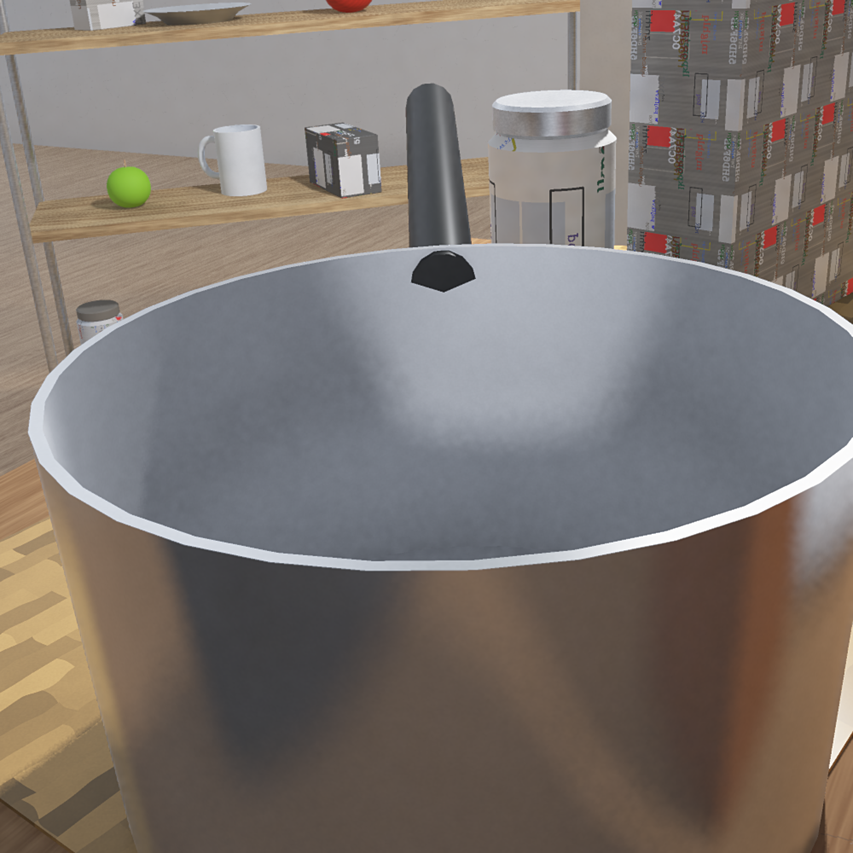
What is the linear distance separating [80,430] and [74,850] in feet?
0.354

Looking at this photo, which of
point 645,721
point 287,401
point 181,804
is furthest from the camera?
point 287,401

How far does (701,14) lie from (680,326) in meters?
0.230

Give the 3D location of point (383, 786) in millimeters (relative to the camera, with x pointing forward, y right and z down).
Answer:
(202, -8, 66)

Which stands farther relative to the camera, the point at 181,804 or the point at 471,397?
the point at 471,397

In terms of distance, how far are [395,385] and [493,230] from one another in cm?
20.6

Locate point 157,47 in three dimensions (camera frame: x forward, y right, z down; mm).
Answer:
(4480, -1094, -1541)

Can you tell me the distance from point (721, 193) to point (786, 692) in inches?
13.82

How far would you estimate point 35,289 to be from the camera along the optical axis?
4.869ft

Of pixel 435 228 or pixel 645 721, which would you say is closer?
pixel 645 721

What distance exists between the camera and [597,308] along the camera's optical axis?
35.4 centimetres

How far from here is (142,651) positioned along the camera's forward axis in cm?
21.6

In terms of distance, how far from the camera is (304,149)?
4.274 m

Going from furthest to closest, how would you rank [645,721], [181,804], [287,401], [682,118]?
[682,118]
[287,401]
[181,804]
[645,721]

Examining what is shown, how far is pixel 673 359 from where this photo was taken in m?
0.343

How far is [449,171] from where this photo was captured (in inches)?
16.43

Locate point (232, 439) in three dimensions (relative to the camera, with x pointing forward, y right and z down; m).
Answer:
(0.351, -0.062, 0.004)

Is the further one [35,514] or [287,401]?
[35,514]

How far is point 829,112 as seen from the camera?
56.8 centimetres

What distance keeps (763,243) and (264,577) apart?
0.430 m

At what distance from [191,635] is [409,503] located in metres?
0.195

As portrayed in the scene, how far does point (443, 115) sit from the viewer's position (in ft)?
1.530

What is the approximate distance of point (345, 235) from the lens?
3292 millimetres
